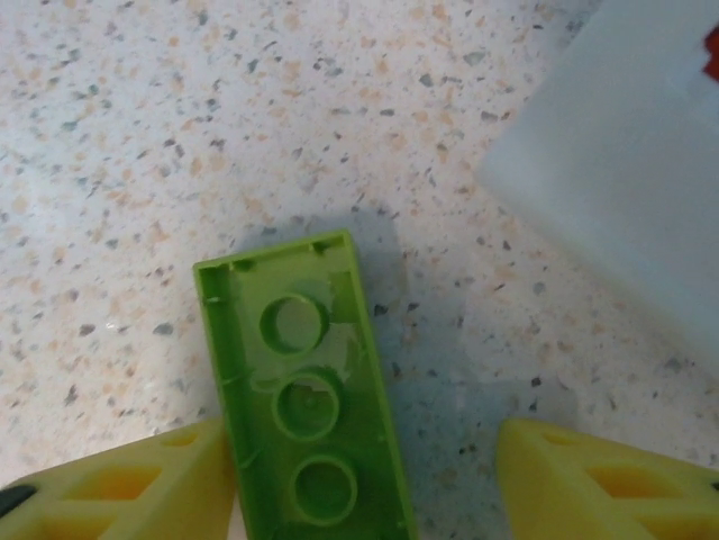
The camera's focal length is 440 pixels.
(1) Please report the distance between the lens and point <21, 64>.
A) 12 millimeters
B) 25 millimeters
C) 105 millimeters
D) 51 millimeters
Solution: C
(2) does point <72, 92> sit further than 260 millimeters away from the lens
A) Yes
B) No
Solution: B
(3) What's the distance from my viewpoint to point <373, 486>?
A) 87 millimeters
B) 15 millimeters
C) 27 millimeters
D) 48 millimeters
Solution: A
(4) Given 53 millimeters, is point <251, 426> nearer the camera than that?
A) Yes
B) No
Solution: B
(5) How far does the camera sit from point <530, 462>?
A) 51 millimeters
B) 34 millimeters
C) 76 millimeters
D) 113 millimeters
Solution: C
